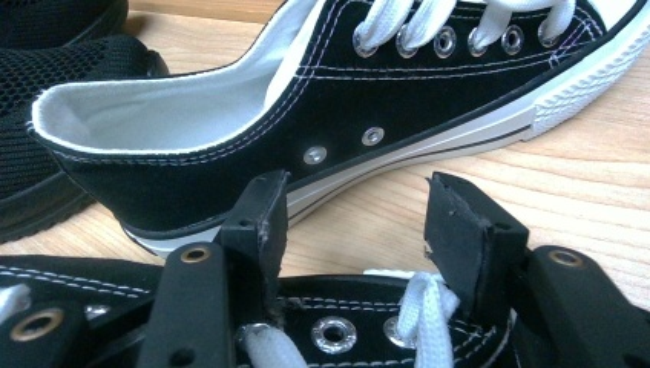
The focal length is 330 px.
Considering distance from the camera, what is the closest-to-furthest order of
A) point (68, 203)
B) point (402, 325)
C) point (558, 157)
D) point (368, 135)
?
point (402, 325) → point (368, 135) → point (558, 157) → point (68, 203)

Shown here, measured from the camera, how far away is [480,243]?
0.239 feet

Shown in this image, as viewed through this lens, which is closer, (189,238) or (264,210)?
(264,210)

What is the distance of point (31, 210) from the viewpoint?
0.170 meters

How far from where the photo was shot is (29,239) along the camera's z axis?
0.182m

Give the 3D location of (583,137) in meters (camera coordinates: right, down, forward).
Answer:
(0.117, -0.021, 0.149)

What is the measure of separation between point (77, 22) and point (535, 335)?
0.373m

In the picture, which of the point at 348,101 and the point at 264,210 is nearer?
the point at 264,210

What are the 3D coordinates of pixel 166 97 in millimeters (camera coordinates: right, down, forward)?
(-63, -34, 132)

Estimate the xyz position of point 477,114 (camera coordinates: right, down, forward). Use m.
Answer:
(0.061, -0.028, 0.132)

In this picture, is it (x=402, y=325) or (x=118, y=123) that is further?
(x=118, y=123)

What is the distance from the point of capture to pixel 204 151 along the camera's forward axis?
105 mm

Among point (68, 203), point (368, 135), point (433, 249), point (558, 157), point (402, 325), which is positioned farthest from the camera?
point (68, 203)

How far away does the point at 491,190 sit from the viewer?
143 mm

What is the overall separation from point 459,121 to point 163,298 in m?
0.119

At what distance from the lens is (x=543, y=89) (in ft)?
0.435

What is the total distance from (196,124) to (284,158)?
2.20 inches

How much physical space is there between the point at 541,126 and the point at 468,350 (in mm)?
116

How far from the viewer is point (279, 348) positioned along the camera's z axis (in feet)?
0.207

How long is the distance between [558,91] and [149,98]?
0.534 ft

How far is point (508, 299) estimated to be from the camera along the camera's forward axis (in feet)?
0.242

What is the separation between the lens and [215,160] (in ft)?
0.351

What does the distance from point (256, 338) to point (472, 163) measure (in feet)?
0.414
